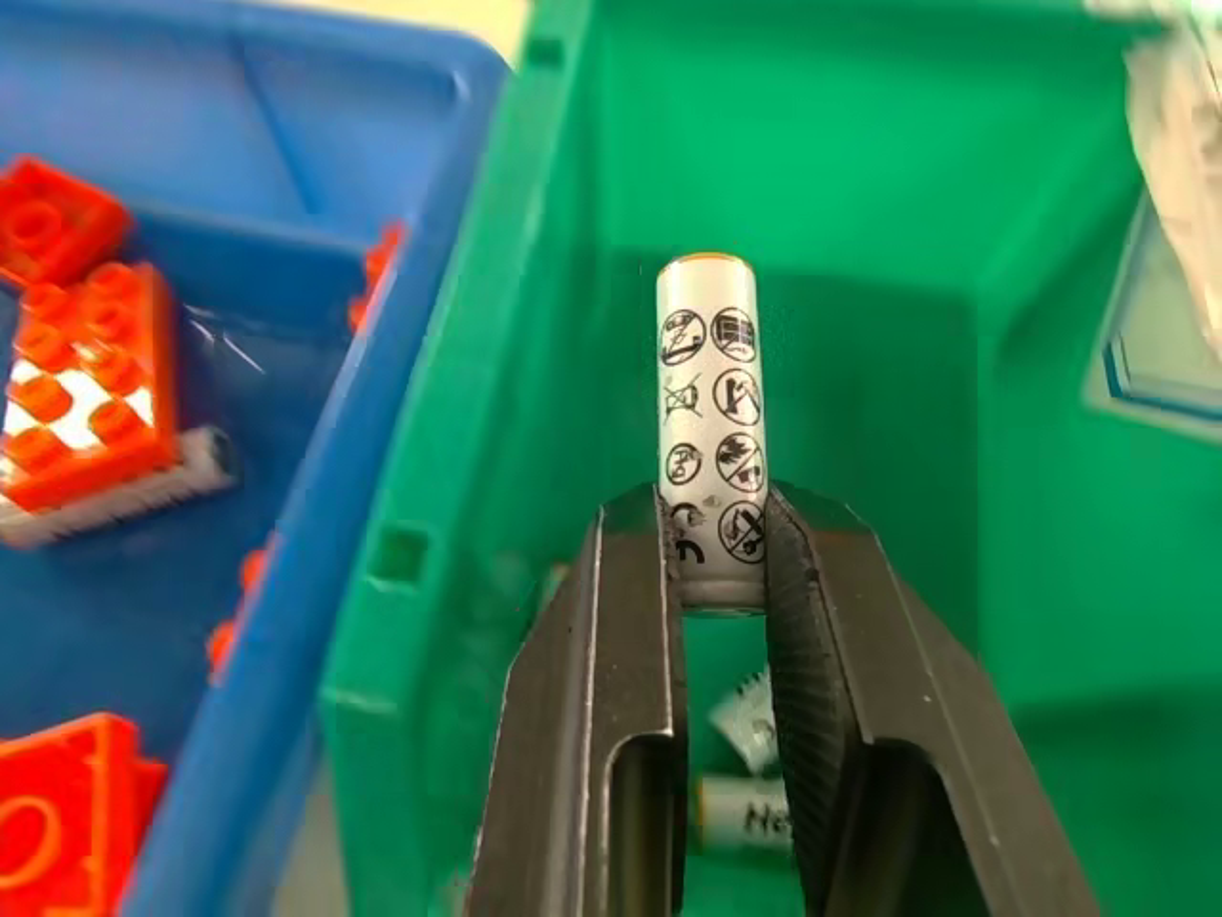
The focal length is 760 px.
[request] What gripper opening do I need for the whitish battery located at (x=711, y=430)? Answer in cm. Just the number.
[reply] 1.3
